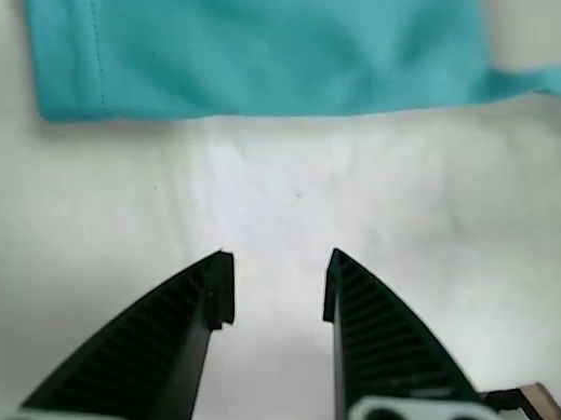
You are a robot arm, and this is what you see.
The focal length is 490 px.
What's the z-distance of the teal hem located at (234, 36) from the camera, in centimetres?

~14.3 centimetres

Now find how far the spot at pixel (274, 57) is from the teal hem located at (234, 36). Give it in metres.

~0.013 metres

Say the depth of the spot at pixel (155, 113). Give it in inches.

~5.8 inches

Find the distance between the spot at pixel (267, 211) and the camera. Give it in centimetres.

~18.6 centimetres

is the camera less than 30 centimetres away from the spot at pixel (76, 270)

yes

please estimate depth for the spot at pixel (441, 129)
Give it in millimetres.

~175 millimetres

